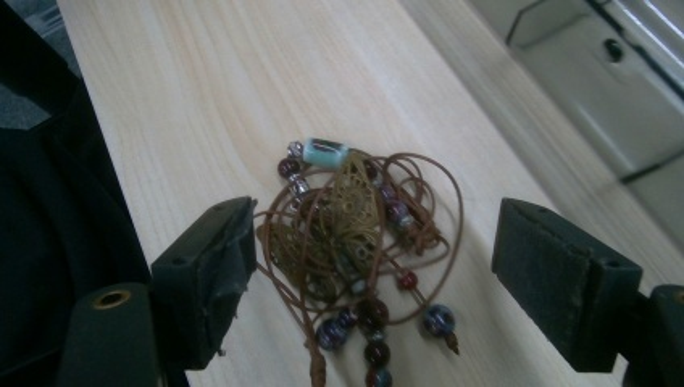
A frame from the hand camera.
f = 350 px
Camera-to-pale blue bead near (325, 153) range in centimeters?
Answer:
~12.4 cm
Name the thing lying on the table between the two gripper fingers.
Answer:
a tangled beaded cord necklace
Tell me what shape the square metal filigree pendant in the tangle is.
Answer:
It's not square; it looks like a butterfly or leaf.
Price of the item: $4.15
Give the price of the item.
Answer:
$4.15
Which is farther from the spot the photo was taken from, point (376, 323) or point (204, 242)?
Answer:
point (376, 323)
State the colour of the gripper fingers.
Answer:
black
